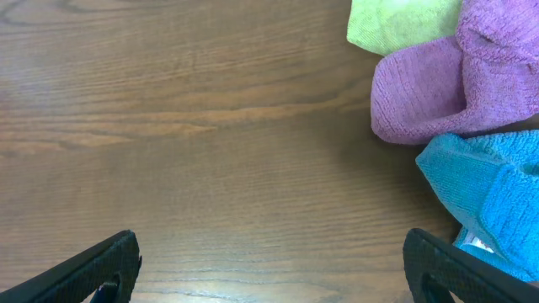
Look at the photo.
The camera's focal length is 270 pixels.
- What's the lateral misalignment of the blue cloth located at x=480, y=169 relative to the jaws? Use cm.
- right 15.3 cm
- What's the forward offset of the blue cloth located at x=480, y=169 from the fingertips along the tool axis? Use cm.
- approx. 10.1 cm
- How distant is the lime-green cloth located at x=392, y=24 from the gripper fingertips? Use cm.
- approx. 29.0 cm
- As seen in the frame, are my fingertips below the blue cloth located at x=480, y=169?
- yes
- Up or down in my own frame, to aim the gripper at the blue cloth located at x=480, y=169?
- down
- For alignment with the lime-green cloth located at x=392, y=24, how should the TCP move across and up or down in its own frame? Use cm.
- right 13.2 cm, up 7.3 cm
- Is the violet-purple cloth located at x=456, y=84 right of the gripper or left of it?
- right
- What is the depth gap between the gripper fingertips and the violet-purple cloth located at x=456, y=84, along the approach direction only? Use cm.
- approx. 19.6 cm
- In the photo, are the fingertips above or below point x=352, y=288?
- above
